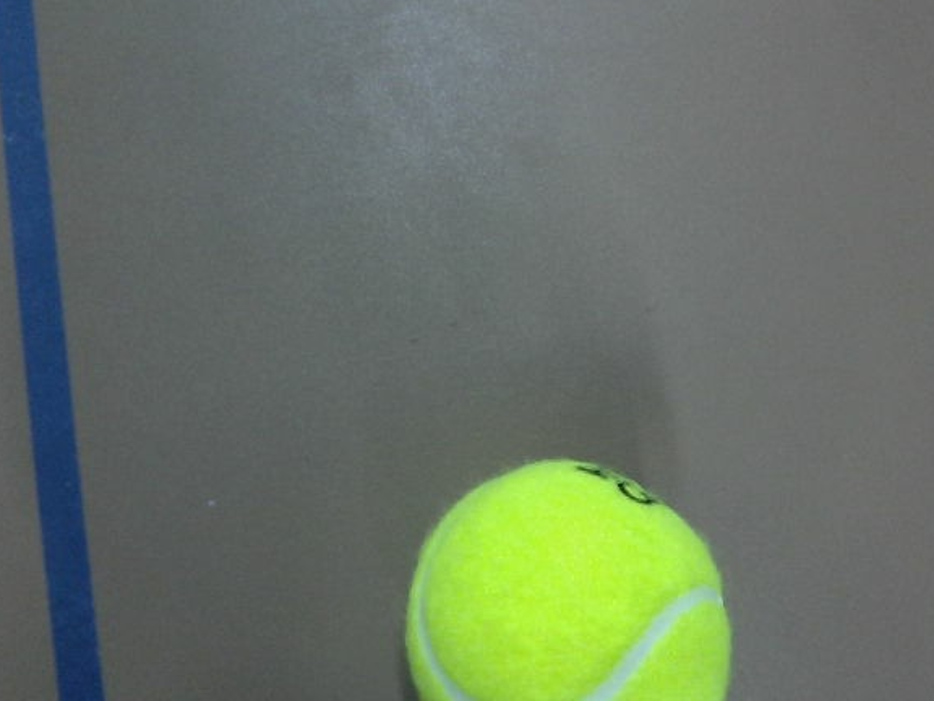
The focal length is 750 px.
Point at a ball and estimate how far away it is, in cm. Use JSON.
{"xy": [565, 588], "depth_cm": 13.8}
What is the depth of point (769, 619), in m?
0.207
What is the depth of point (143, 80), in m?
0.198
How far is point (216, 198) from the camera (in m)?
0.197
